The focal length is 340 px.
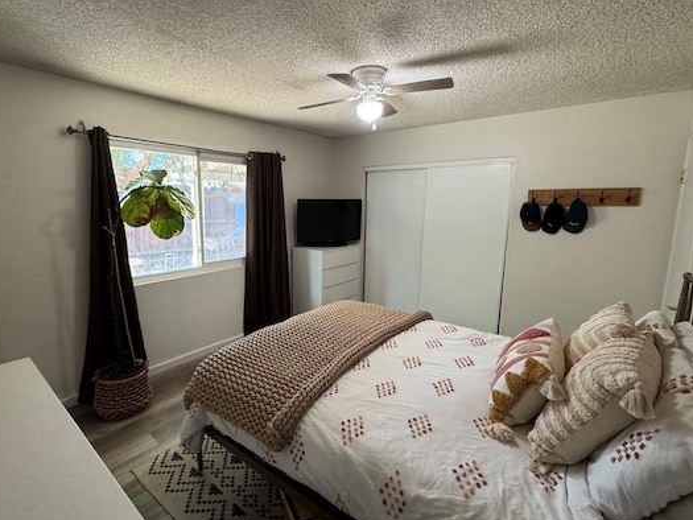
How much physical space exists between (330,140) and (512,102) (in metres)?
2.15

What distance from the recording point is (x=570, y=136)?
3.03 meters

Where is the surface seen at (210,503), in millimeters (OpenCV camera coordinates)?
(-693, 1222, 1680)

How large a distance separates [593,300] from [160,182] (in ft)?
12.0

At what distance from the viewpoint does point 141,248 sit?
2.66 m

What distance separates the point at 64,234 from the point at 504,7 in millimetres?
2842

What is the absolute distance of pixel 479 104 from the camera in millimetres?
2916

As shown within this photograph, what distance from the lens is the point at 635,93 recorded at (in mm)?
2667

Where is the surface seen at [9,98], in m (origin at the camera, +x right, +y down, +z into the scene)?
(-2.04, -0.98, 1.84)

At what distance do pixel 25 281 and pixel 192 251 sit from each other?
3.99 feet

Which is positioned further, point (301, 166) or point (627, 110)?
point (301, 166)

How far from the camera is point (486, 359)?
1.89 m

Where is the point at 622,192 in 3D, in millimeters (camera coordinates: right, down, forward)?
(2178, -550, 2897)

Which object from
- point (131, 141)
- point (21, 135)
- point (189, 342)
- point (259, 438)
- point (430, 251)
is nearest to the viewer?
point (259, 438)

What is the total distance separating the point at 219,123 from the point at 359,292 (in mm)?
2591

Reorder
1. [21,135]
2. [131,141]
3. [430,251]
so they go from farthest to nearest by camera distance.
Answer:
1. [430,251]
2. [131,141]
3. [21,135]

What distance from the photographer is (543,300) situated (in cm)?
332

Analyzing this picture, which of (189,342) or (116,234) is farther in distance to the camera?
(189,342)

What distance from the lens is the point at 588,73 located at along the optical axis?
224cm

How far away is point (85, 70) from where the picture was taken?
1.94 metres

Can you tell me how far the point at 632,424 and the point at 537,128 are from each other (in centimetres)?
279

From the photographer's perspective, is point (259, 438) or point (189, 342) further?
point (189, 342)

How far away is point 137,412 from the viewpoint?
2.29m
